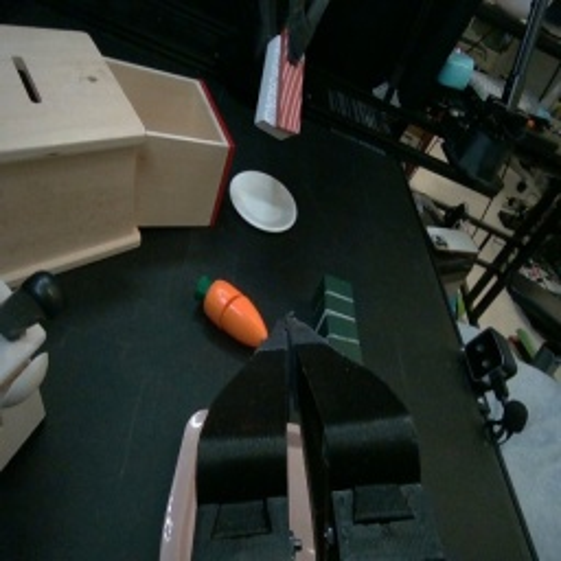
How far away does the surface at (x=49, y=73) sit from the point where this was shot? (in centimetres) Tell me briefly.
Measured from the camera, the surface at (x=49, y=73) is 29.0 cm away.
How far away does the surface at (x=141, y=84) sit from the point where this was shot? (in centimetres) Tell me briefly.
Measured from the camera, the surface at (x=141, y=84) is 38.9 cm away.
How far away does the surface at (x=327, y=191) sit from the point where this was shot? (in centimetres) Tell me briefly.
Measured from the camera, the surface at (x=327, y=191) is 56.1 cm away.
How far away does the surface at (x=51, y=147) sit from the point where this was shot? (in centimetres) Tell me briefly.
Measured from the camera, the surface at (x=51, y=147) is 25.1 cm away.
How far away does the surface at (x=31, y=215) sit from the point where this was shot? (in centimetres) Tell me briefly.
Measured from the camera, the surface at (x=31, y=215) is 27.5 cm away.
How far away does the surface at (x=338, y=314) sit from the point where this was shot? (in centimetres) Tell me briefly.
Measured from the camera, the surface at (x=338, y=314) is 36.5 cm away.
